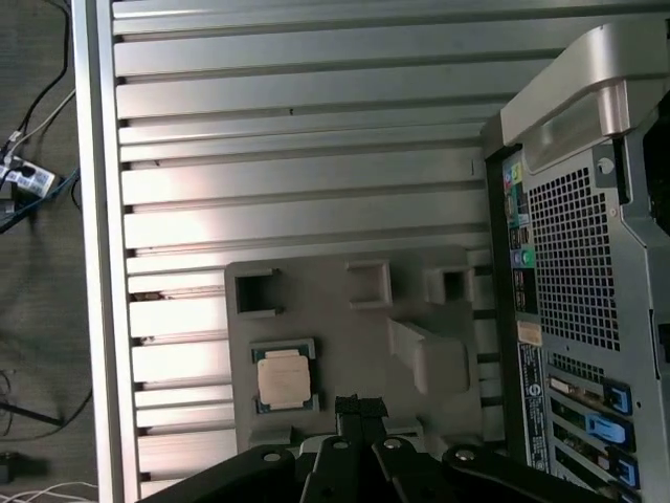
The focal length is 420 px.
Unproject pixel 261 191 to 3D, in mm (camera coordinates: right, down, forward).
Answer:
(-67, -59, 375)

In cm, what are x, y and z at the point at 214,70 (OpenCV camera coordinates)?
(-11.2, -17.2, 38.0)

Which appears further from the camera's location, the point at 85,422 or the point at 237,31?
the point at 85,422

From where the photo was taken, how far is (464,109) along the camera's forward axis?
38.4cm

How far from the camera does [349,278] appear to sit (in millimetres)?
367

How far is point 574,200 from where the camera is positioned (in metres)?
0.265

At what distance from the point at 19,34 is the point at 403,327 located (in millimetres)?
1490

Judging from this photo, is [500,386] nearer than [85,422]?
Yes

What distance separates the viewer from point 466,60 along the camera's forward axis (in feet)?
1.270

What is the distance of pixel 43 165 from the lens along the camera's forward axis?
119.1 cm

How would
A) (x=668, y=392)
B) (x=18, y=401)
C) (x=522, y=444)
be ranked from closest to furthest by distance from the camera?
(x=668, y=392), (x=522, y=444), (x=18, y=401)

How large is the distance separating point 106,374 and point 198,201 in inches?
6.86

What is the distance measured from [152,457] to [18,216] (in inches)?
43.13

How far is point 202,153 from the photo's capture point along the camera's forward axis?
37.6 centimetres

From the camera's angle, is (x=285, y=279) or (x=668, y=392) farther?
(x=285, y=279)

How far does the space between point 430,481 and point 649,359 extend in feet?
0.604

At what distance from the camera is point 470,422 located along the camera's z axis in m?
0.366

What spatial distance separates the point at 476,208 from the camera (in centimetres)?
38.0

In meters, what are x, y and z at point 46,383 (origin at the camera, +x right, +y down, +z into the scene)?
(-0.821, 0.360, 1.166)

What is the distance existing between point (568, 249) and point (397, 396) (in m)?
0.187

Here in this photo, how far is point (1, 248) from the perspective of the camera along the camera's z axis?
1.174 m

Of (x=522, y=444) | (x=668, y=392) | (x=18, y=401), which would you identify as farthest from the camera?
(x=18, y=401)

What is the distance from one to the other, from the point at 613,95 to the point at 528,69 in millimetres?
191
